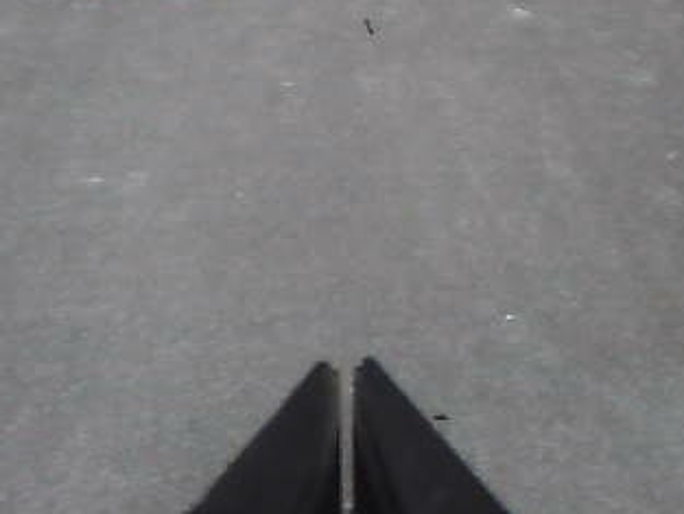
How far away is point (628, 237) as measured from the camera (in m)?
0.341

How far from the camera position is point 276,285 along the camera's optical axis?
1.054 ft

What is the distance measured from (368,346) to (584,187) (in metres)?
0.117

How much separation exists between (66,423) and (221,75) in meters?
0.200

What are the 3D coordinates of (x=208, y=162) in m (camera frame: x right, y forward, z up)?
(-0.051, 0.376, 0.036)

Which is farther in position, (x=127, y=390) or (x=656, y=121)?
(x=656, y=121)

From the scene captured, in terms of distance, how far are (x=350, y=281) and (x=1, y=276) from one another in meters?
0.113

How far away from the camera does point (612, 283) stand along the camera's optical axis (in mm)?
323

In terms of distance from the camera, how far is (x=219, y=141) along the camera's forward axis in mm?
389

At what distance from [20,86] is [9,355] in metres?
0.165

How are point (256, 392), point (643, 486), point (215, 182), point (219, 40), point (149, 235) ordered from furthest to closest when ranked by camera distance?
point (219, 40) → point (215, 182) → point (149, 235) → point (256, 392) → point (643, 486)

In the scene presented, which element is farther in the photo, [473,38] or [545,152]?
[473,38]

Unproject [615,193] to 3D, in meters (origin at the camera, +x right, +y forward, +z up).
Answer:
(0.100, 0.361, 0.023)

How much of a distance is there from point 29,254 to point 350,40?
0.637 feet

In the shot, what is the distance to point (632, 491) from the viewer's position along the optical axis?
26.0cm

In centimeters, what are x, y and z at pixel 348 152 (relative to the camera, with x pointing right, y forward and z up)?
(0.3, 38.4, 4.1)

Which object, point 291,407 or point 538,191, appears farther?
point 538,191

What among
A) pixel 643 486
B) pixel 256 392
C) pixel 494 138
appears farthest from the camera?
pixel 494 138

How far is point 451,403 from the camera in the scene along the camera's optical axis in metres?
0.283

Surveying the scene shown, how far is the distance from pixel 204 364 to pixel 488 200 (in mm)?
125

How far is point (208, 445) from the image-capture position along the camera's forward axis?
0.270m

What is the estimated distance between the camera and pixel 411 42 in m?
0.457

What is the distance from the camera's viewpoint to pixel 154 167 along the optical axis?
0.375 m
